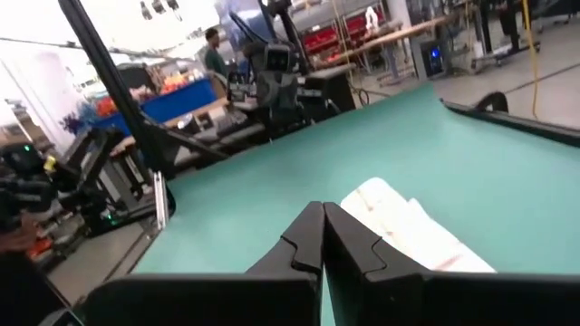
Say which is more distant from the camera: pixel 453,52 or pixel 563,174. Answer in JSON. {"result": "pixel 453,52"}
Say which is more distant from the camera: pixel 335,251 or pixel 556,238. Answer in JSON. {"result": "pixel 556,238"}
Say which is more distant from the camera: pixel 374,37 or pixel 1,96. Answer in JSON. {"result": "pixel 374,37"}
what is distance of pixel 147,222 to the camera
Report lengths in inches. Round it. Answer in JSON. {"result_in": 30}
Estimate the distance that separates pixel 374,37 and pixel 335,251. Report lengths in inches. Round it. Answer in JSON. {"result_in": 191}
